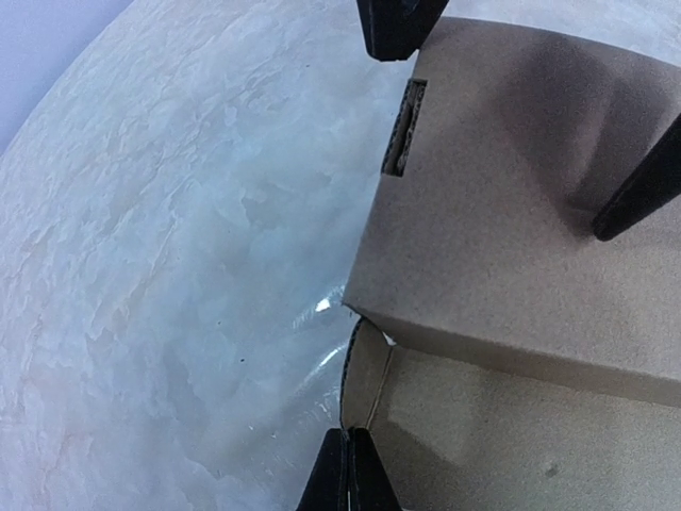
(1) The spot at pixel [48, 171] closer than 14 cm to the lens? Reply YES or NO.
Solution: NO
(2) Ranking the spot at pixel [425, 85] and the spot at pixel [553, 29] by distance from the camera, which comes out farther? Use a full sentence.
Solution: Measured from the camera, the farther of the spot at pixel [425, 85] and the spot at pixel [553, 29] is the spot at pixel [553, 29].
(3) What's the spatial distance between the spot at pixel [48, 171] and the spot at pixel [553, 29]? Use a full sentence.
Solution: The straight-line distance between the spot at pixel [48, 171] and the spot at pixel [553, 29] is 35.1 cm.
(4) Distance, the spot at pixel [425, 85] to the spot at pixel [445, 361]? Use a full sentence.
Solution: A string stretched from the spot at pixel [425, 85] to the spot at pixel [445, 361] would measure 8.0 cm.
